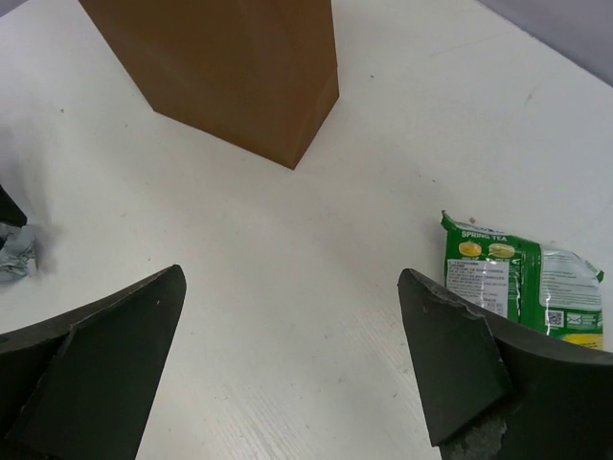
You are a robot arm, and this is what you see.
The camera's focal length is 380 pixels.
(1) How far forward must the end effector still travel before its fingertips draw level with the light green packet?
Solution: 6.7cm
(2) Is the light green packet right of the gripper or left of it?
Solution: right
